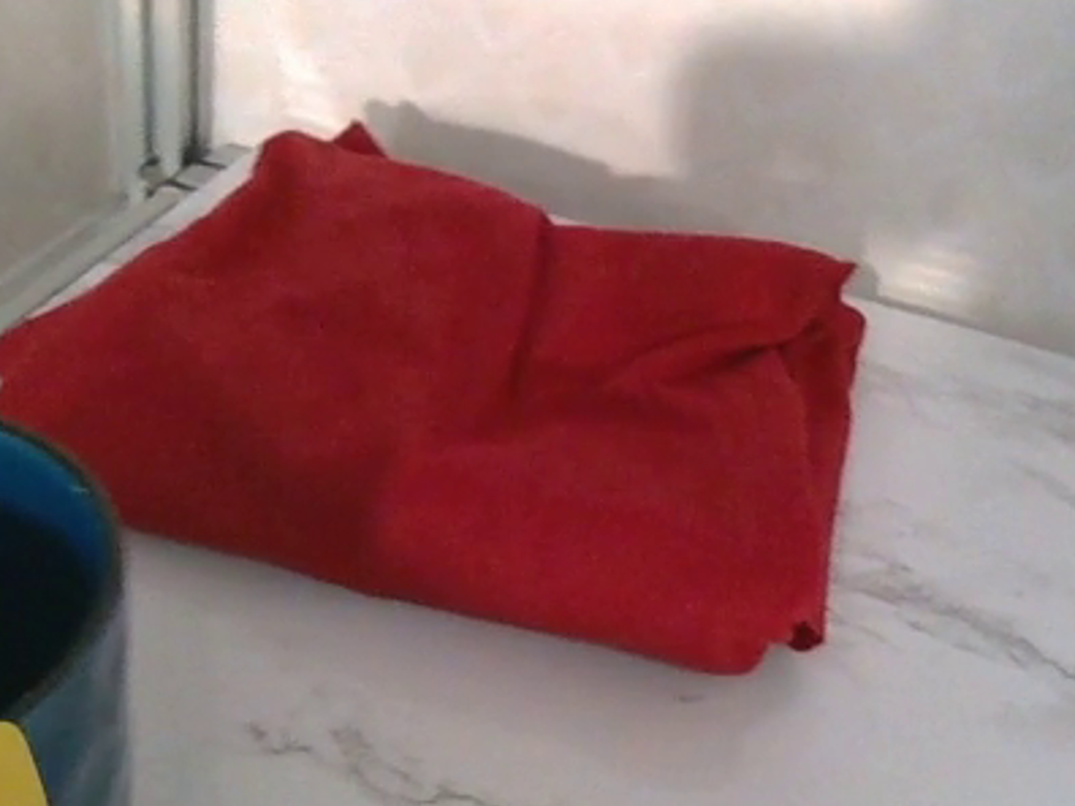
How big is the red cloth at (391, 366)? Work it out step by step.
Actual span: about 23.8 cm
Opposite edges: (98, 285), (838, 490)
Span in pixels = sqrt((838 - 98)^2 + (490 - 285)^2) = 768 px
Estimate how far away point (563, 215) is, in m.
0.525
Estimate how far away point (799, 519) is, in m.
0.292
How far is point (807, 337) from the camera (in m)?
0.383
